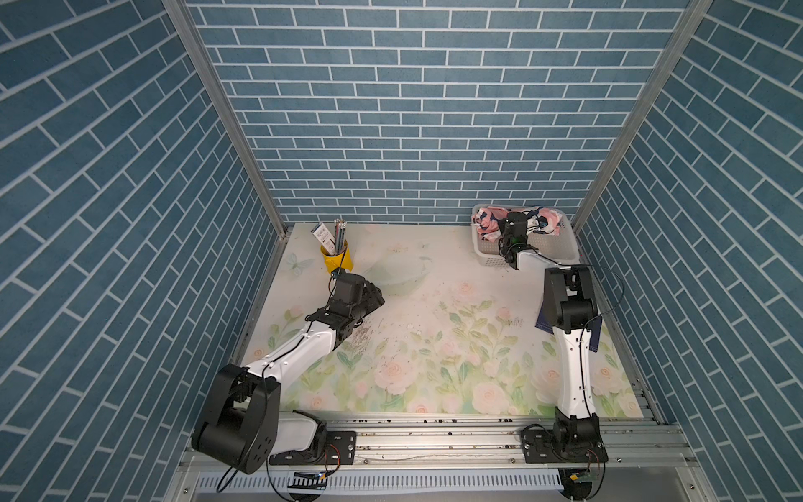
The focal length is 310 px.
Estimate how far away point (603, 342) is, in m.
0.937
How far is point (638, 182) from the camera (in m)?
0.921
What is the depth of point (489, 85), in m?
0.851
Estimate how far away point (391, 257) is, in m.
1.145
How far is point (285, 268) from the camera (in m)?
1.108
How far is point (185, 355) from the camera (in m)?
0.747
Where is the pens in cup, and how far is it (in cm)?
(339, 226), 99.9 cm
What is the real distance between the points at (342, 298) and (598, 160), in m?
0.952
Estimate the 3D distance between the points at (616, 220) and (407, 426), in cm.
92.0
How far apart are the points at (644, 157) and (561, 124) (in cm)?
25.7
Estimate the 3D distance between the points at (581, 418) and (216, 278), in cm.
97.6
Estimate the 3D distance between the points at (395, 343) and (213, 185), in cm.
68.4
